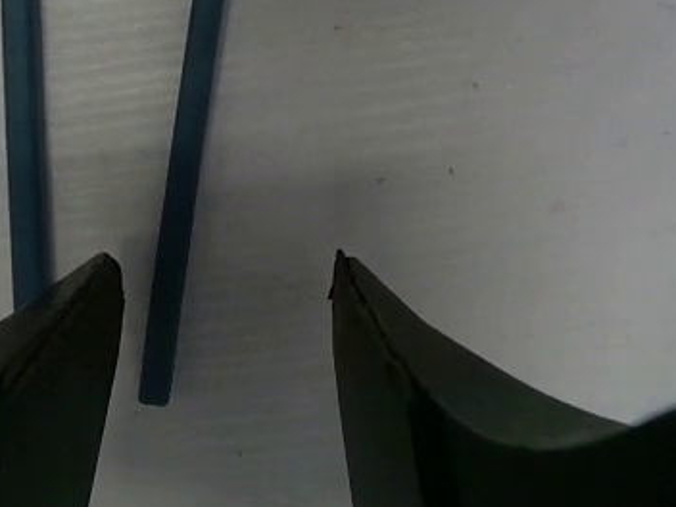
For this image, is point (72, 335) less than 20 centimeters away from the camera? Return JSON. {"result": true}
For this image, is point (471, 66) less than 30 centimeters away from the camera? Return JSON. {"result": true}
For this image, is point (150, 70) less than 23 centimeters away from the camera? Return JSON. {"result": true}
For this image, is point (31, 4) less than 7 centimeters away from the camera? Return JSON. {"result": false}
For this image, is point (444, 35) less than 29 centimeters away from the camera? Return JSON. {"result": true}
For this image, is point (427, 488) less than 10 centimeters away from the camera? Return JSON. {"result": true}
